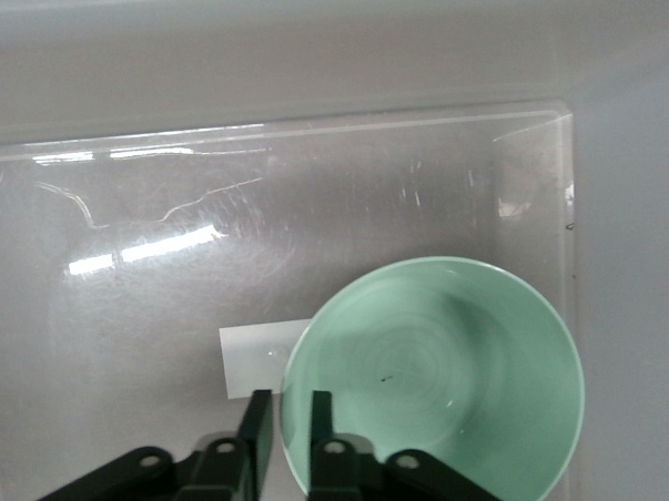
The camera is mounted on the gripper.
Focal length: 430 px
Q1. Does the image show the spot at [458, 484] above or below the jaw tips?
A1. The spot at [458, 484] appears below the jaw tips in the image.

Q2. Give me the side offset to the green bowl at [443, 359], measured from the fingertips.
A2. Roughly 7.2 cm right for the green bowl.

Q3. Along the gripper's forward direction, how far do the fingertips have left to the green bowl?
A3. 4.9 cm ahead.

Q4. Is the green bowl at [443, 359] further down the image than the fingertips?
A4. No.

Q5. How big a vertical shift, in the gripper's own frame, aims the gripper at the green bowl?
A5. I'd say 1.4 cm up.

